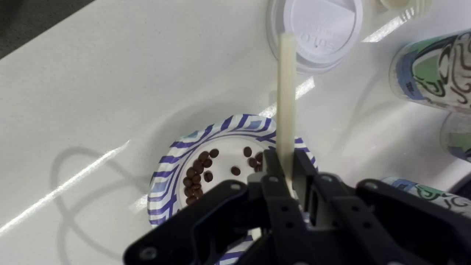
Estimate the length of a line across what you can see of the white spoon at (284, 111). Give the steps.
Physical size ≈ 1.1 cm
Opposite edges: (276, 111), (295, 111)
Size in the image = 295 − 276 = 19 px
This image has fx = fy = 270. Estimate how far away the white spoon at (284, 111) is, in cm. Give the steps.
Distance from the camera = focal length × physical size ÷ size in the image = 270 × 1.1 ÷ 19 = 15.6 cm
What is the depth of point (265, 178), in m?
0.13
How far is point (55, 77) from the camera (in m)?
0.20
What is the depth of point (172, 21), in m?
0.21
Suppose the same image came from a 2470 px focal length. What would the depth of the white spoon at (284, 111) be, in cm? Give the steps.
Distance from the camera = focal length × physical size ÷ size in the image = 2470 × 1.1 ÷ 19 = 143.0 cm
